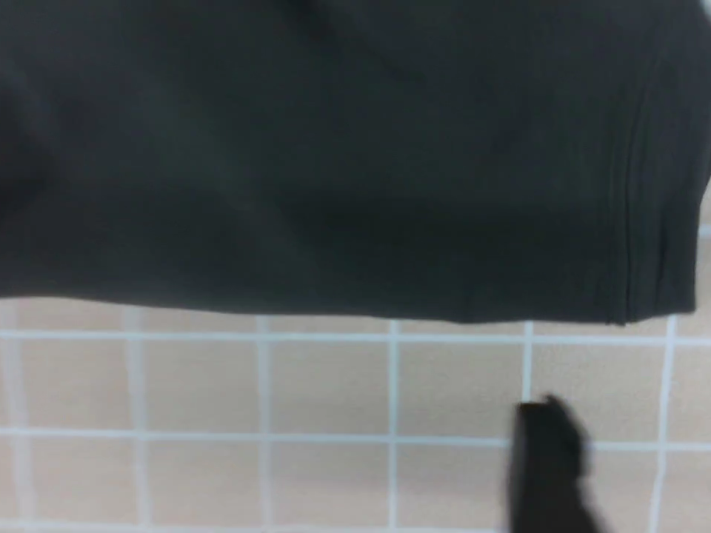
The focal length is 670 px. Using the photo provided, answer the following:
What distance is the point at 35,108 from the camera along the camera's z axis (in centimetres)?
23.9

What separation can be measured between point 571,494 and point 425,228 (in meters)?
0.150

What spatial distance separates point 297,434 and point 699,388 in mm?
146

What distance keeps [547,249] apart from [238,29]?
0.126 metres

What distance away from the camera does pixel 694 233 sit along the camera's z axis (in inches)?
8.47

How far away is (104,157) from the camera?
23.9 cm

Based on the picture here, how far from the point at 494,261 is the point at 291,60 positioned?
0.095 metres

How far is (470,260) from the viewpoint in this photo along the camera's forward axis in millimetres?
228

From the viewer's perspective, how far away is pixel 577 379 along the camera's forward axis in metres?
0.234

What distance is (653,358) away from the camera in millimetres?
227

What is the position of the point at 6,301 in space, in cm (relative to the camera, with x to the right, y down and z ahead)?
(-13.6, 1.4, 27.2)

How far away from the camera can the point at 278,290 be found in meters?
0.241

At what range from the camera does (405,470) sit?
0.828ft

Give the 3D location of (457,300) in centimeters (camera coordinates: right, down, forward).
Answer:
(3.6, 1.2, 23.3)

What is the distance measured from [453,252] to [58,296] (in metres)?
0.147

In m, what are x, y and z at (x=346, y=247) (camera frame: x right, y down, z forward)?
(-0.003, -0.007, 0.235)

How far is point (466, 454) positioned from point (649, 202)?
111 mm

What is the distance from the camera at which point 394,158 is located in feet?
0.739
